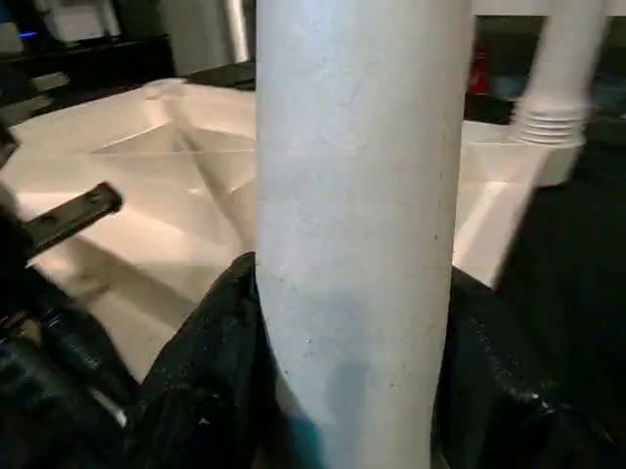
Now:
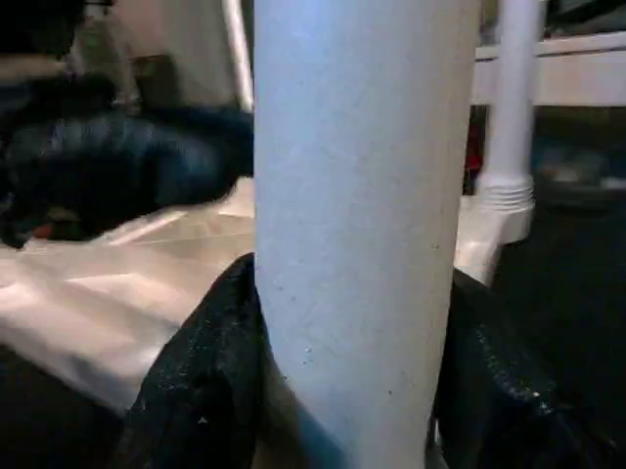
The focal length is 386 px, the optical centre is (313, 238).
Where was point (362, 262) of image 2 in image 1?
moved
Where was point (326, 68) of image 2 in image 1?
moved
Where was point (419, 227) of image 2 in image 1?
moved
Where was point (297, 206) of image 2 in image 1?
moved
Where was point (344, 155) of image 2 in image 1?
moved
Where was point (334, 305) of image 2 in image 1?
moved
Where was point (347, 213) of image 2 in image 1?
moved
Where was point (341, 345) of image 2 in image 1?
moved
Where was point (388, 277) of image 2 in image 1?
moved
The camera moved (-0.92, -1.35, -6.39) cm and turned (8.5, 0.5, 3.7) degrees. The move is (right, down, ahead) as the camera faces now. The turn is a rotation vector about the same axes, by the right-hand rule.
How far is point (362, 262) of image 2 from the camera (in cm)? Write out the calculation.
Match in image 1: it moved, so can't triangulate
Depth ≈ 6.7 cm
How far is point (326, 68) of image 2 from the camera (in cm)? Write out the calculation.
Match in image 1: it moved, so can't triangulate
Depth ≈ 6.2 cm
